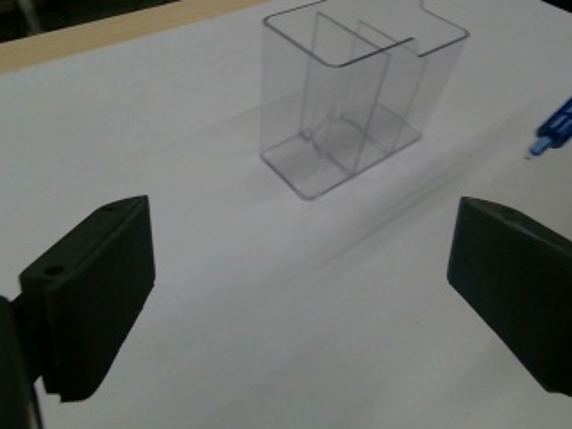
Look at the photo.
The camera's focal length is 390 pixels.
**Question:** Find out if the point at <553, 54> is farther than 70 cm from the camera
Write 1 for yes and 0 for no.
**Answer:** 0

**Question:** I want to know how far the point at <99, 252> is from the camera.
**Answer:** 7.5 cm

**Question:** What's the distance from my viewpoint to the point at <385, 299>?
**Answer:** 22.6 cm

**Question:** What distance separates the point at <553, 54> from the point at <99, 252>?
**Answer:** 51.3 cm

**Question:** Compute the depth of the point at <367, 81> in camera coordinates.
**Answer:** 21.3 cm

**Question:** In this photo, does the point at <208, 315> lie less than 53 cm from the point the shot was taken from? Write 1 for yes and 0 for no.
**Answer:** 1

